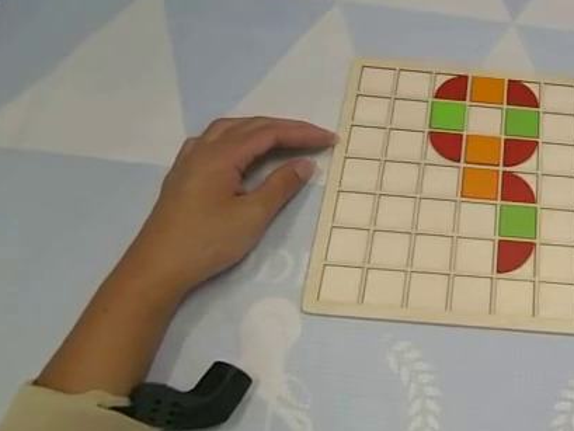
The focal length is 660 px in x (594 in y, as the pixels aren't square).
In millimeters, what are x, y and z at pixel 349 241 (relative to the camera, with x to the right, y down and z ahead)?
(43, 21, 476)

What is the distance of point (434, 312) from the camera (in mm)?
452

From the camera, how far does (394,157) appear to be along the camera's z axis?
494 millimetres

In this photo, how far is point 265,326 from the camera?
0.472 meters

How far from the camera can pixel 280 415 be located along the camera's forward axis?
45.3 cm

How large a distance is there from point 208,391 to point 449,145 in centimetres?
23.7

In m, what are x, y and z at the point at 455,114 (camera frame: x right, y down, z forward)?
(0.125, -0.083, 0.495)

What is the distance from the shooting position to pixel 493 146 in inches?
18.96

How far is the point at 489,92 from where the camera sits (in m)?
0.498

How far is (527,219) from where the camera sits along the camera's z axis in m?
0.460

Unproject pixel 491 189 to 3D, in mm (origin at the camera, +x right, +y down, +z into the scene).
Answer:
(146, -18, 471)

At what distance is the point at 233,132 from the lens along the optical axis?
1.565 feet

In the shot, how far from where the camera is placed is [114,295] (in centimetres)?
43.4
